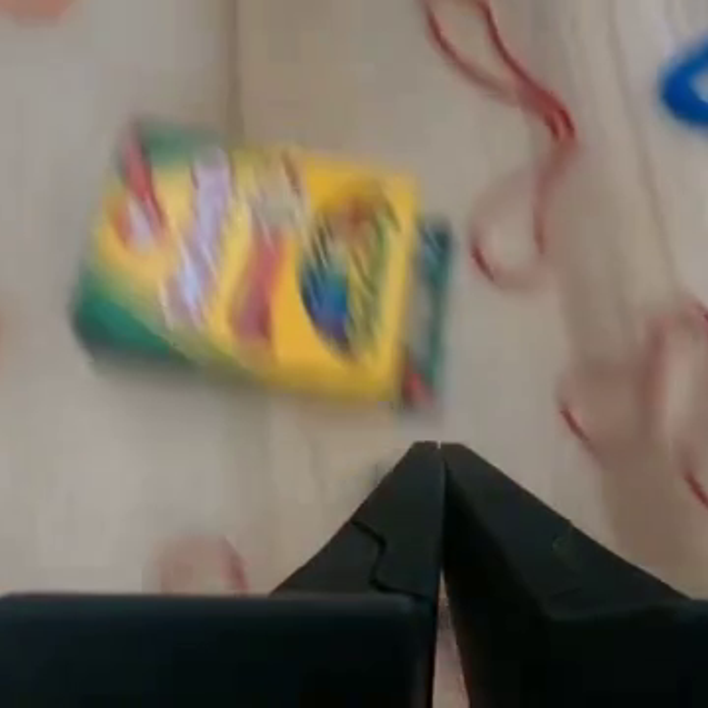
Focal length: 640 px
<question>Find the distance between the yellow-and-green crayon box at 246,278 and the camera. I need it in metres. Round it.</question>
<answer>0.19</answer>
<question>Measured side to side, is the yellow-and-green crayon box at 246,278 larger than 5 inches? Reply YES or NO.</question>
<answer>NO</answer>
